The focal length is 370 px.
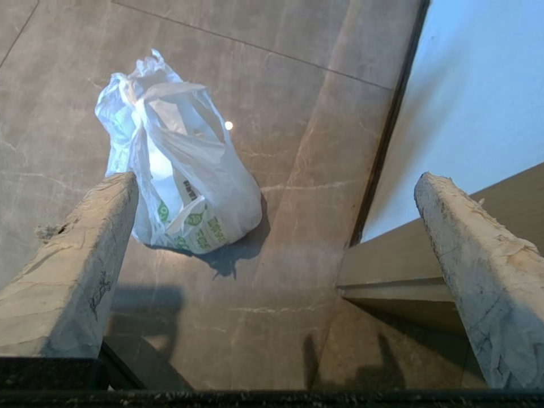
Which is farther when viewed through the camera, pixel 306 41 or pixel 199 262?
pixel 306 41

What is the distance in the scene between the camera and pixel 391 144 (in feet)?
2.364

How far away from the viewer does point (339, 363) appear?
0.677 metres

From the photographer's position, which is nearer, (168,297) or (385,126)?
(168,297)

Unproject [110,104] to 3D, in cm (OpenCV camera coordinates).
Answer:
(-21.1, -12.9, 45.9)

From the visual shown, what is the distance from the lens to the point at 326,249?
0.728 m

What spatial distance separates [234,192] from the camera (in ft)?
1.652

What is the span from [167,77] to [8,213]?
457 mm

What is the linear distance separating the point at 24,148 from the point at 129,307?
0.405 metres

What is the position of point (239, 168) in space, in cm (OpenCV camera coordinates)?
(-4.7, -4.9, 50.8)

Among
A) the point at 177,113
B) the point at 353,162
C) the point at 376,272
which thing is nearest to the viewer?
the point at 177,113

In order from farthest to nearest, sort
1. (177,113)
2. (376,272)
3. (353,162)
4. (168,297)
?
(353,162) > (168,297) > (376,272) > (177,113)

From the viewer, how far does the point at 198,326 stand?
671 millimetres

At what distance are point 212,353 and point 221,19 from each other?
72.6 centimetres

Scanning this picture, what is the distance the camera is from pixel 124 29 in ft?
2.678

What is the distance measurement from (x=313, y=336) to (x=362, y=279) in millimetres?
197

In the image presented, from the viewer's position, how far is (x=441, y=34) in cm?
63.0

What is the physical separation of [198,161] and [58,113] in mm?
516

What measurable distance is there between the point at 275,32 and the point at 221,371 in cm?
73.3

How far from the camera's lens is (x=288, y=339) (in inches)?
26.76

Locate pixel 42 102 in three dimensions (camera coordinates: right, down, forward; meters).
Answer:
(-0.500, -0.220, 0.756)

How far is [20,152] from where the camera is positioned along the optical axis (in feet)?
2.378

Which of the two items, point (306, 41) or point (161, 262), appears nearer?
point (161, 262)
